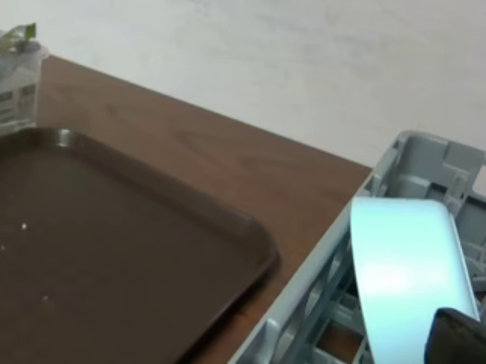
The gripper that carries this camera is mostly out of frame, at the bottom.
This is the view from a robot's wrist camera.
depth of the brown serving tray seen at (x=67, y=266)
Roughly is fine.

367 mm

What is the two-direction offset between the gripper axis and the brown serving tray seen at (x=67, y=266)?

left 85 mm / down 144 mm

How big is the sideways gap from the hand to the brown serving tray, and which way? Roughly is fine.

left 85 mm

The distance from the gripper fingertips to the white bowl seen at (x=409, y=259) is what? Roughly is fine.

179 mm

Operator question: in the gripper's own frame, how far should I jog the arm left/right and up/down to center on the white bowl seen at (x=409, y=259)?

right 111 mm / down 63 mm

